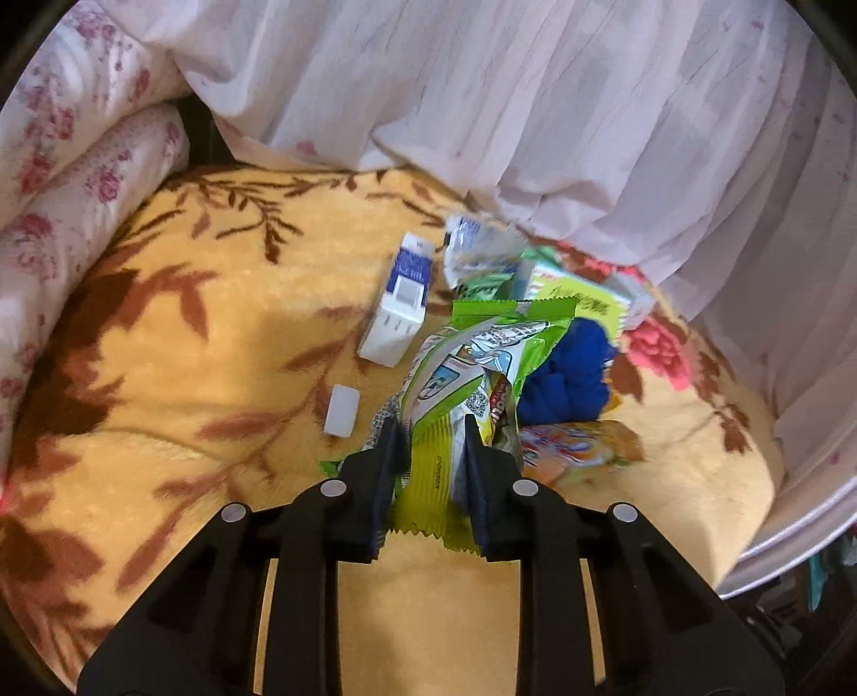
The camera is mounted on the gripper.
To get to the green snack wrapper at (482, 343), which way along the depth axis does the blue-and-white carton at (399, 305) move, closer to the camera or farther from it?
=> Closer.
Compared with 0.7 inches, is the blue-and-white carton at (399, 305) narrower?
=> No.
